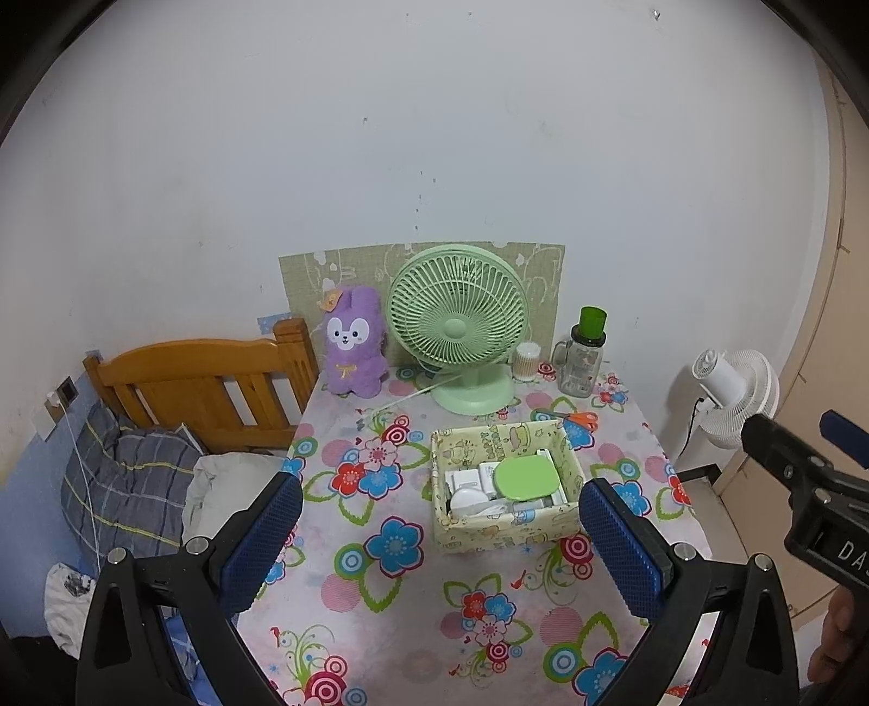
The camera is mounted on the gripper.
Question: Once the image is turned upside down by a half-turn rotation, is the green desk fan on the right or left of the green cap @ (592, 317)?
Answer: right

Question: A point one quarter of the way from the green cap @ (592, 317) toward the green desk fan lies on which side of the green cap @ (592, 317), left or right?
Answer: left

